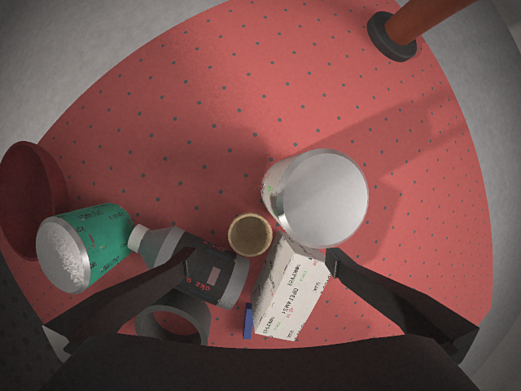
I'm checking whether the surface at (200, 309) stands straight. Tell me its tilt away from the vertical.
Around 0 degrees
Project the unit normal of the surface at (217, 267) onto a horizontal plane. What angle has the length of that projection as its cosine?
Around 50 degrees
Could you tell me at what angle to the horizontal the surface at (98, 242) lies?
Around 90 degrees
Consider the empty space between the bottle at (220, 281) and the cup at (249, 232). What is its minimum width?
Around 0.2 inches
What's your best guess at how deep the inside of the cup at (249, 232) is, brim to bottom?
Around 1.3 inches
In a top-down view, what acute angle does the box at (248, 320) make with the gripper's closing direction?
Around 84 degrees
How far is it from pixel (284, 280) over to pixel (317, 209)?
Around 3.0 inches
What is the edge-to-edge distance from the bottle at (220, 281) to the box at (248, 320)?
Around 1.1 inches
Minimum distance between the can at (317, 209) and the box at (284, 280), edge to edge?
Around 0.5 inches
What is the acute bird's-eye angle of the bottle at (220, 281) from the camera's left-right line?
Around 26 degrees
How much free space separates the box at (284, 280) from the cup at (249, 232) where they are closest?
Around 0.4 inches
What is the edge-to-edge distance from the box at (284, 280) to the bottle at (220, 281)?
Around 0.9 inches
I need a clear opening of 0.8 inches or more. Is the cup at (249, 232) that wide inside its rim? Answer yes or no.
Yes
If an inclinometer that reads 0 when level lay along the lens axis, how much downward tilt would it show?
Around 82 degrees
